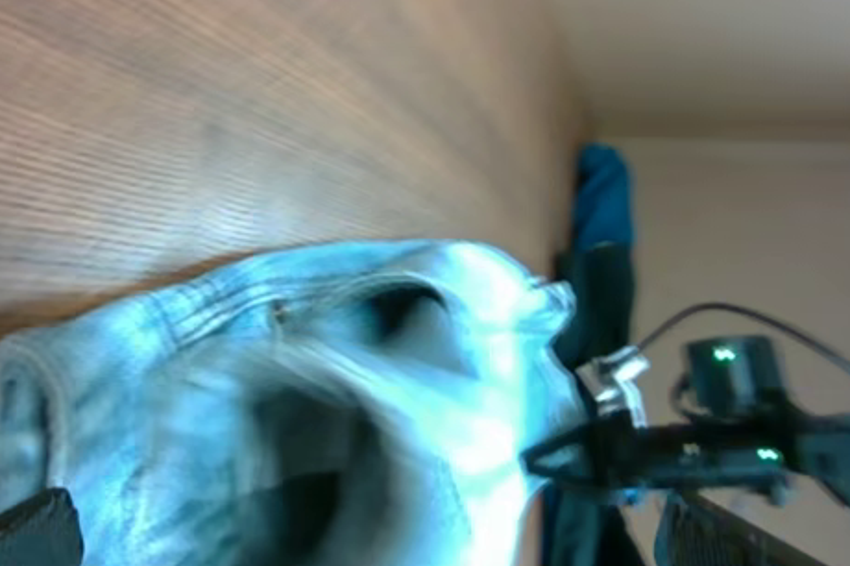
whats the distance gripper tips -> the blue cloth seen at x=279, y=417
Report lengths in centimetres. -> about 10.0 centimetres
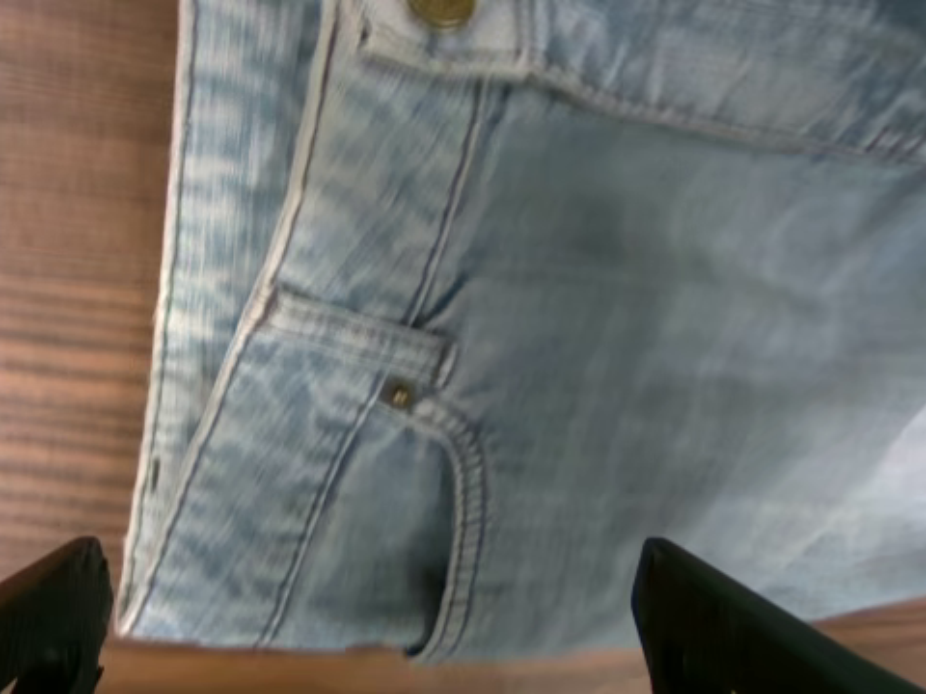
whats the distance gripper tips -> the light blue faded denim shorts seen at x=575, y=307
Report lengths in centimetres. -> about 10.4 centimetres
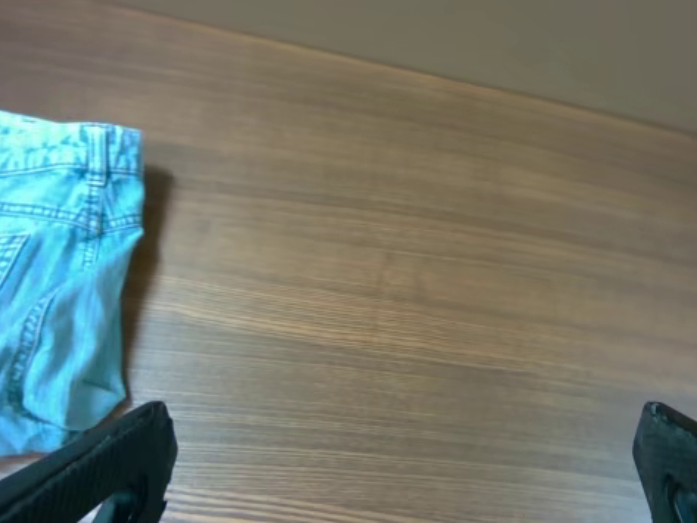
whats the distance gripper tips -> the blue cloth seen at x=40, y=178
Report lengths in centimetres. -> about 40.7 centimetres
